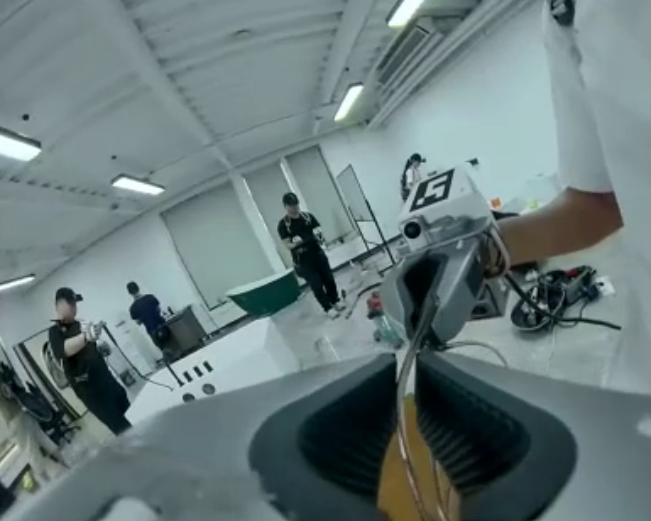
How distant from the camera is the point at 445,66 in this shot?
2593 mm

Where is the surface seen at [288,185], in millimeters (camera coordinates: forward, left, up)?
(4657, 713, 1354)

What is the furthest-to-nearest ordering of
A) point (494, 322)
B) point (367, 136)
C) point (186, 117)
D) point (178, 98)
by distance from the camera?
point (367, 136), point (186, 117), point (178, 98), point (494, 322)

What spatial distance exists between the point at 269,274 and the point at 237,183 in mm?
1745

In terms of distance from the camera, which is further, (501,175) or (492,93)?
(501,175)

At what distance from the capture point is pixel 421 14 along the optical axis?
1787 mm

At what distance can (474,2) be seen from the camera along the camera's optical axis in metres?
1.597

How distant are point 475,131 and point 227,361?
12.571ft

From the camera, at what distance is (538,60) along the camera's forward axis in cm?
149.0

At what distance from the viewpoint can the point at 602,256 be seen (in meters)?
1.368

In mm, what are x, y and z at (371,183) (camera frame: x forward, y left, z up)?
(4763, -850, 1491)

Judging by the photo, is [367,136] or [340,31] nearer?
[340,31]

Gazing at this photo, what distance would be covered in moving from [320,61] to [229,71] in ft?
3.432

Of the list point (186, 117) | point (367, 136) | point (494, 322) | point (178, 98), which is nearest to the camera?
point (494, 322)

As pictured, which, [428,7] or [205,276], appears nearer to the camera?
[428,7]

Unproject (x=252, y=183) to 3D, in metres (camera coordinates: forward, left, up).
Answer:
(4.622, 1.358, 1.358)

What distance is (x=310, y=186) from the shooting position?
15.530 feet

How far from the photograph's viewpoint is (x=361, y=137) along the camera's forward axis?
4.616 meters

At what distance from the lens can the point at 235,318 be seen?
16.248ft

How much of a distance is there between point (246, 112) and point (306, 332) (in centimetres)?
290.9

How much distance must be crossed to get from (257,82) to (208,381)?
290.7 cm

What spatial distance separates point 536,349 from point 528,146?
2.380 metres

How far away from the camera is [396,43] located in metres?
2.249
